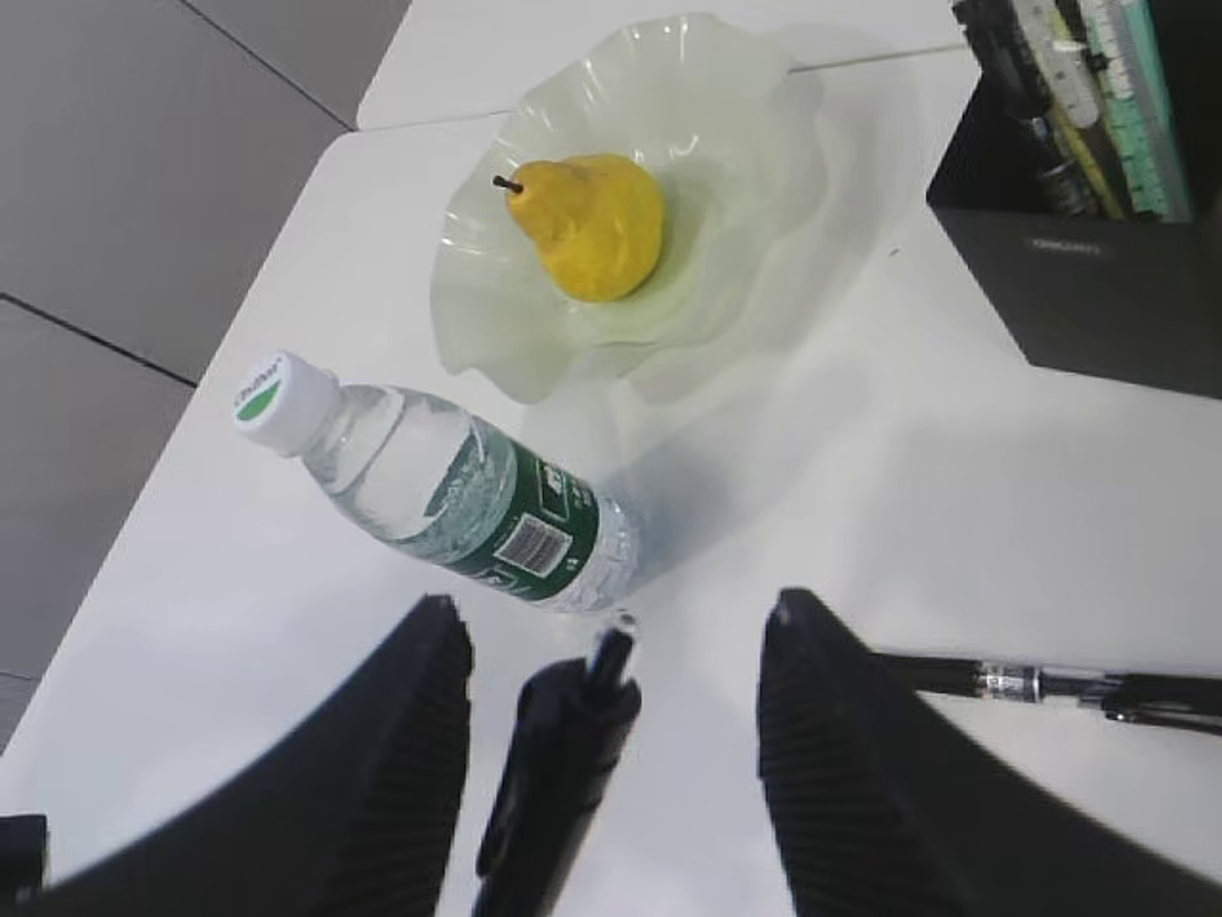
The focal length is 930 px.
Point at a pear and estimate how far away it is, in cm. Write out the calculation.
Position in the image: (589, 228)
Opposite edges: (565, 162), (634, 292)
Span in pixels = √((634 - 565)² + (292 - 162)²) = 147 px
Physical span ≈ 7.1 cm
Distance = focal length · physical span / span in pixels = 930 · 7.1 / 147 = 44.9 cm
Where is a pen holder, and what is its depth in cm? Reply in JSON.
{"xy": [1098, 251], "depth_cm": 24.9}
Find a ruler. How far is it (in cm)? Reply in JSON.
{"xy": [1064, 65], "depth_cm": 27.4}
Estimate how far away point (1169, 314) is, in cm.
26.2
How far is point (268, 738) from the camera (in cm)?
52.8
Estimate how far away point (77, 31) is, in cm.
108.1
